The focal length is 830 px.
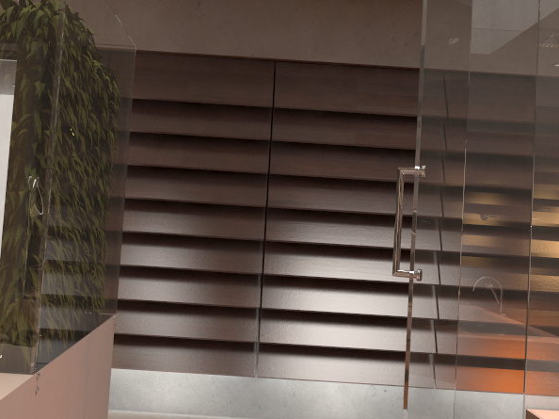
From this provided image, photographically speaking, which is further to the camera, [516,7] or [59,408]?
[516,7]

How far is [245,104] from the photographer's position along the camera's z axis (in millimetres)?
4708

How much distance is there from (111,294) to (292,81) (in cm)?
186

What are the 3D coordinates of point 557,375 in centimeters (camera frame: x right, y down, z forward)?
(92, 55, 285)

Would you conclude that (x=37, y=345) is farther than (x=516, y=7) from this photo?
No

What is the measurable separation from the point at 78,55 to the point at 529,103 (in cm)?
213

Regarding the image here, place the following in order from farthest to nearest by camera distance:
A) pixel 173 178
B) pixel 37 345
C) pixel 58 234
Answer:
1. pixel 173 178
2. pixel 58 234
3. pixel 37 345

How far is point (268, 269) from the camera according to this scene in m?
4.71

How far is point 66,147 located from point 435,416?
1834mm

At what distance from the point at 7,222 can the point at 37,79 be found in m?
0.40

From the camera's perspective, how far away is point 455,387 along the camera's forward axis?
12.2 feet

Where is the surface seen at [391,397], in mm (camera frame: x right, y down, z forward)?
(639, 1078, 4901)

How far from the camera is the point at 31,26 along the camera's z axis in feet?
7.44

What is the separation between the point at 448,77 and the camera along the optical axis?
3328 mm

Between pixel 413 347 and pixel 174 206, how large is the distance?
2149 millimetres

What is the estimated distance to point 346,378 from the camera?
4.72m

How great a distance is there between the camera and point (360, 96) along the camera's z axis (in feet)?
15.7

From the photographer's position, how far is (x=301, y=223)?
4.77 m

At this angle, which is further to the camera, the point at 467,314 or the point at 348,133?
the point at 348,133

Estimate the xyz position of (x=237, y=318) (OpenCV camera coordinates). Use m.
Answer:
(-0.24, 0.61, 4.76)

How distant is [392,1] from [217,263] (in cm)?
182

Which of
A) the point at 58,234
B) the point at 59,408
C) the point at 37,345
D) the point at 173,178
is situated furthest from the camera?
the point at 173,178

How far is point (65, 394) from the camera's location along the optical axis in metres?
2.71
